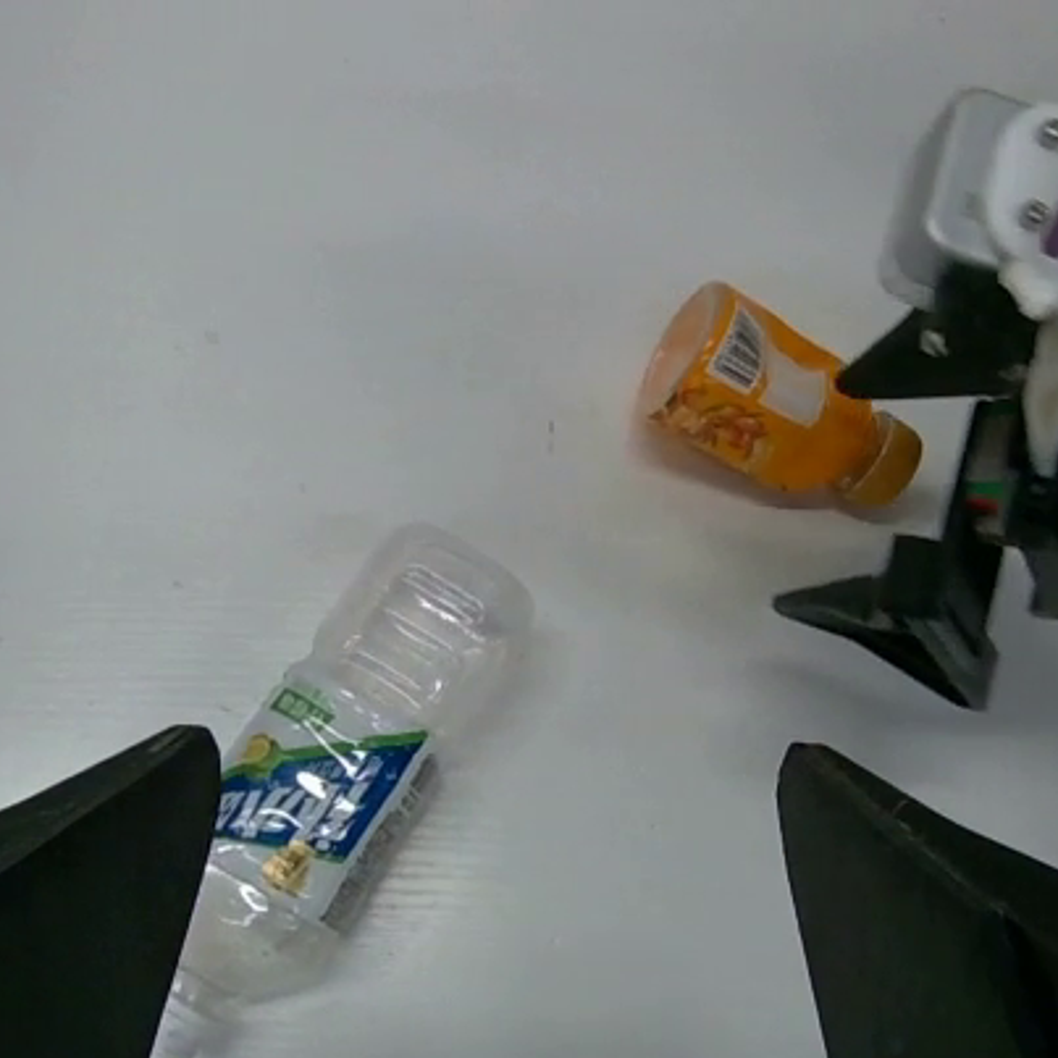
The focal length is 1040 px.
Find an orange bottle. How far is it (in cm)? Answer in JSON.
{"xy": [736, 381], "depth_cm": 39.5}
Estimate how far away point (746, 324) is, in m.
0.398
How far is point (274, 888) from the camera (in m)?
0.318
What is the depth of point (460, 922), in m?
0.387
